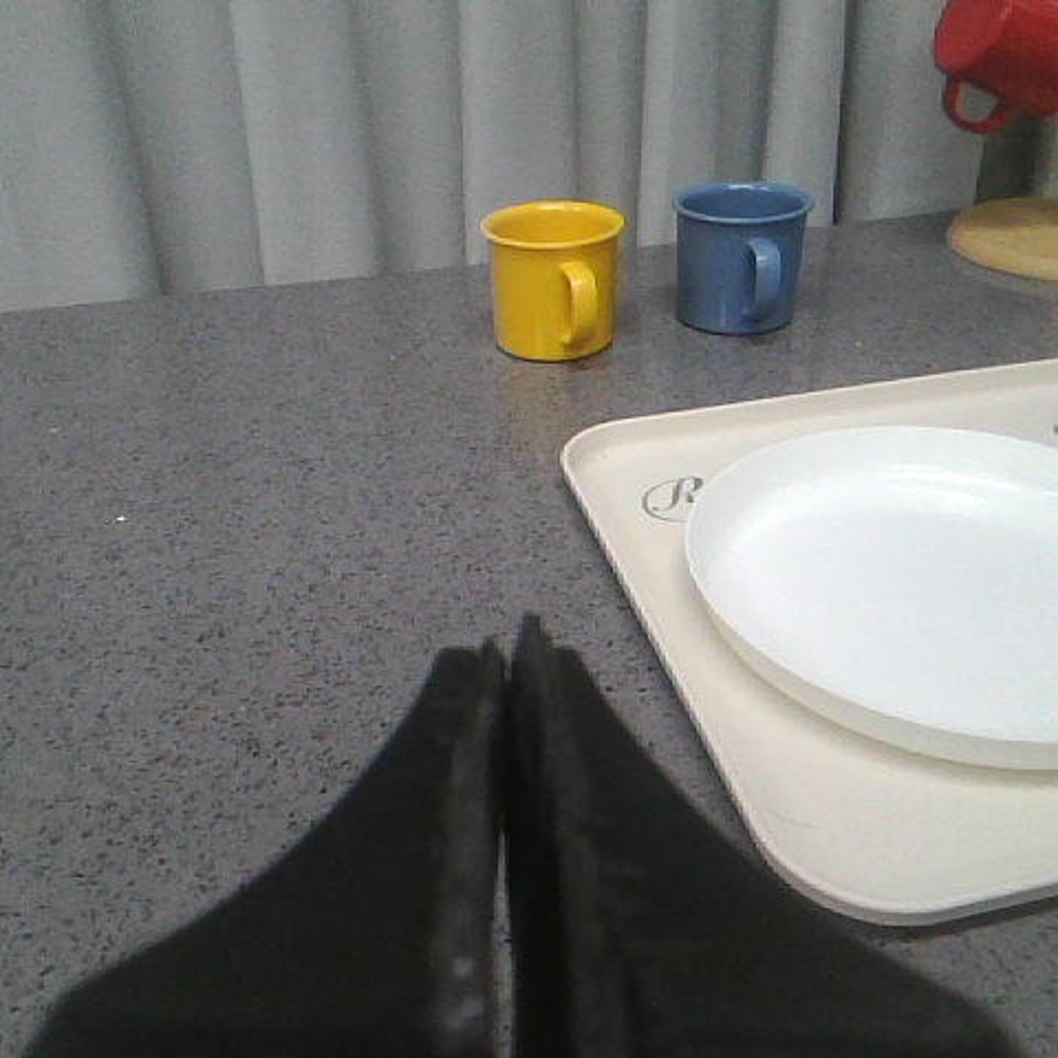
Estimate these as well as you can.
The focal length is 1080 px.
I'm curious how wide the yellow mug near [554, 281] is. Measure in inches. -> 2.7 inches
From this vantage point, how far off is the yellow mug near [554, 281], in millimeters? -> 562 millimeters
